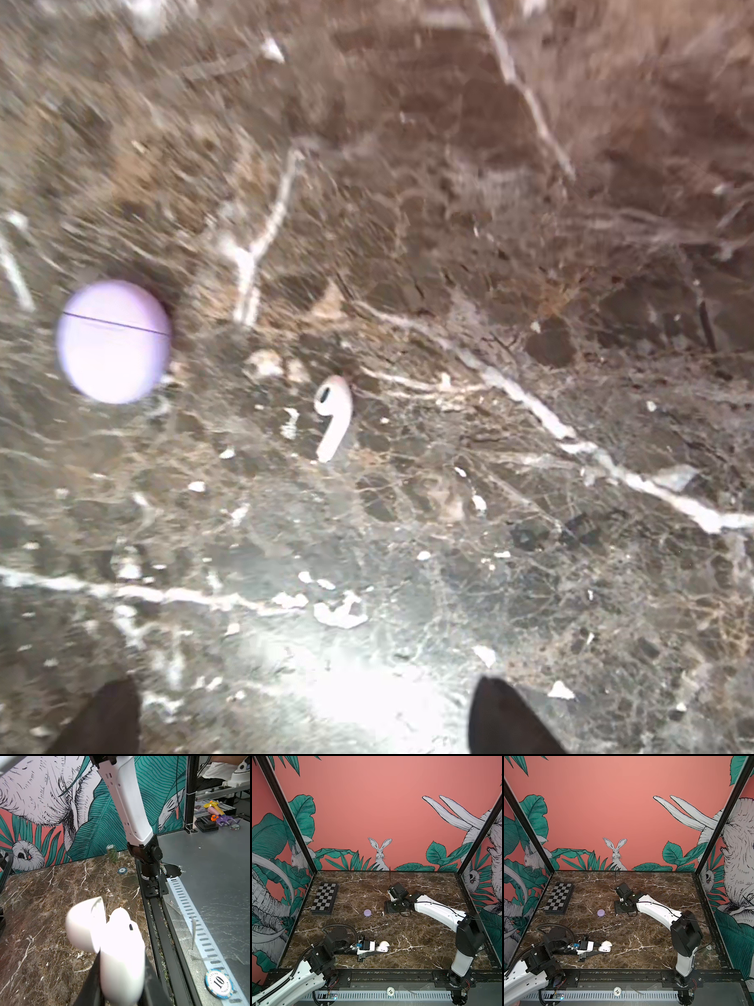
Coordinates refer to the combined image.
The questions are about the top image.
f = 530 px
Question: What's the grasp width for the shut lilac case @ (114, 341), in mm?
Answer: 51 millimetres

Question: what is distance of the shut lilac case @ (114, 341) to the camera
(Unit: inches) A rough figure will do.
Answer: 9 inches

